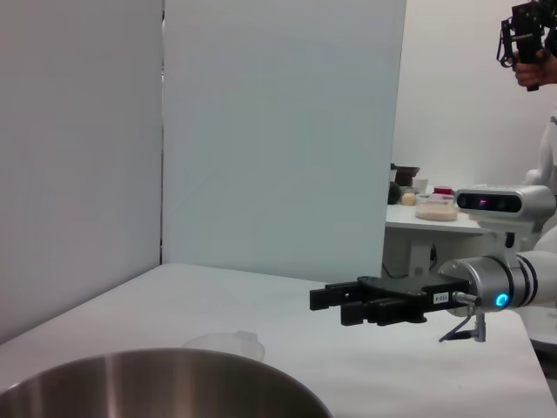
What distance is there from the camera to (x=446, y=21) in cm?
239.5

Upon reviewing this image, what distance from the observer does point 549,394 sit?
1.801 ft

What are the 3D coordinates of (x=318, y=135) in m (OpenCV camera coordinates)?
(0.075, -0.125, 0.872)

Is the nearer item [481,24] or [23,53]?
[23,53]

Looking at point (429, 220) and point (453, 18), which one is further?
point (453, 18)

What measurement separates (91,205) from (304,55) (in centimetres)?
40.2

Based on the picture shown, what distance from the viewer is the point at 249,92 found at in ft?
2.905

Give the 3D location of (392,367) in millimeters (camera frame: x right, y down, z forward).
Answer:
(134, 175, 594)

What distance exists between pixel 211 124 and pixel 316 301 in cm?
50.6

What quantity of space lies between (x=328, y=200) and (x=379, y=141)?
0.127 meters

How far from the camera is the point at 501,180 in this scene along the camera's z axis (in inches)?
97.00

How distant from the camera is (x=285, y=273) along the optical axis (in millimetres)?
930

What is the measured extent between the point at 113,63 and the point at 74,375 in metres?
0.527

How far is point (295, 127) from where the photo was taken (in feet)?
2.882

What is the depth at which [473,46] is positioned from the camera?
7.817 ft

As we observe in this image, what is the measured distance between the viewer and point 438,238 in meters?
1.845

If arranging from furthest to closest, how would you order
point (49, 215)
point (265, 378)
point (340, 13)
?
point (340, 13)
point (49, 215)
point (265, 378)

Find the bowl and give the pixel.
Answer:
(228,344)
